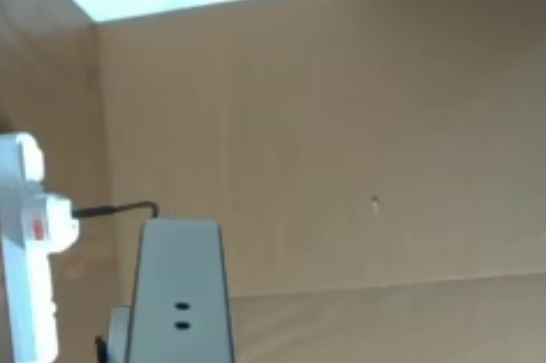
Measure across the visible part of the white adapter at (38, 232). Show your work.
Physical size: about 20.5 cm
Edges: (27, 134), (53, 357)
Size in the image = sqrt((53 - 27)^2 + (357 - 134)^2) = 225 px
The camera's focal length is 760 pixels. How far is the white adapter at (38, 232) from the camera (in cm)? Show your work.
Depth = focal length * physical size / size in the image = 760 * 20.5 / 225 = 69.2 cm
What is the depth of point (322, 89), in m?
1.023
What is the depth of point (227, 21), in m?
1.048
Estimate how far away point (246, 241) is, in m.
1.051
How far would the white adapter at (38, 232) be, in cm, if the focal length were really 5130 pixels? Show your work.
Depth = focal length * physical size / size in the image = 5130 * 20.5 / 225 = 467.4 cm
